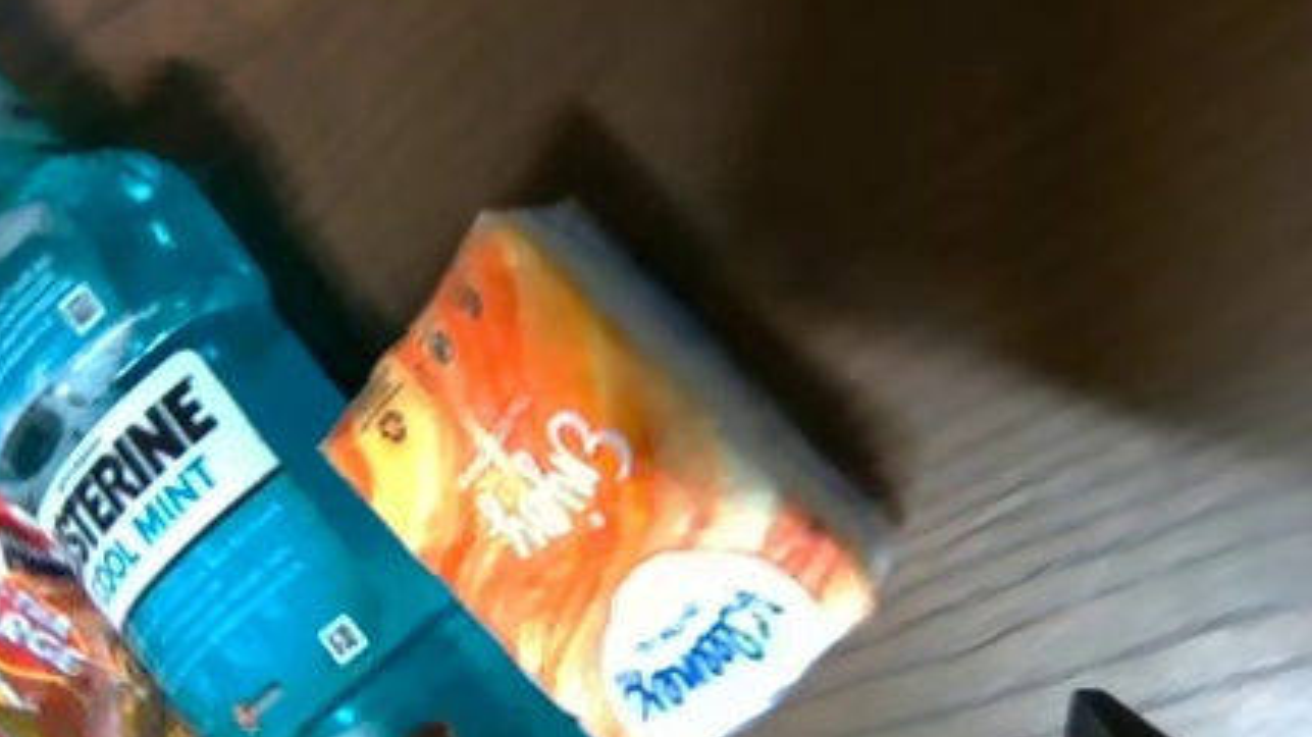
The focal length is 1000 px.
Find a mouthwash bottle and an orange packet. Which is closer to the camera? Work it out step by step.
Mouthwash bottle: at (172, 503), depth ≈ 15.2 cm
Orange packet: at (616, 536), depth ≈ 13.0 cm
Compare the depths: 13.0 < 15.2
Closer to the camera: orange packet
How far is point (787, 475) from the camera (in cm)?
13.0
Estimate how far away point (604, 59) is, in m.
0.144
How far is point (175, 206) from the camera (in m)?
0.160
